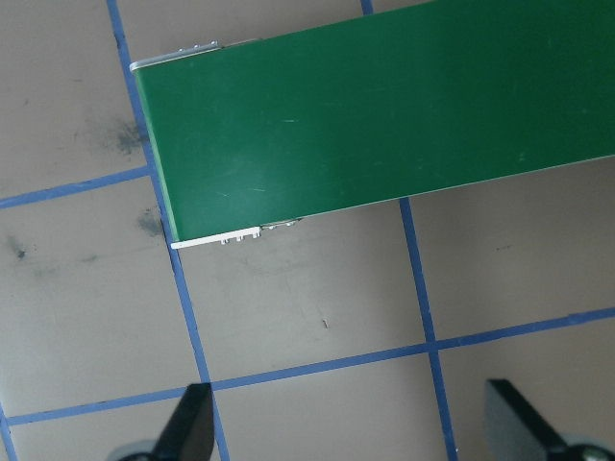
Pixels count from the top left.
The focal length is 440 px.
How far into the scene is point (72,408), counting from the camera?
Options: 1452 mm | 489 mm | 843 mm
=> 489 mm
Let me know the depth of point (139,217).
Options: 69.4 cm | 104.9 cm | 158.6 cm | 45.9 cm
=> 45.9 cm
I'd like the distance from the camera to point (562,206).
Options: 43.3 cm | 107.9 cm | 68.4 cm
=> 43.3 cm
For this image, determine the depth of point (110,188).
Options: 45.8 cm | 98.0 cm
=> 45.8 cm
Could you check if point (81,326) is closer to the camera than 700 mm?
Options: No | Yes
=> Yes
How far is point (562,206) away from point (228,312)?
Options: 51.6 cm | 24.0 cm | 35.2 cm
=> 35.2 cm
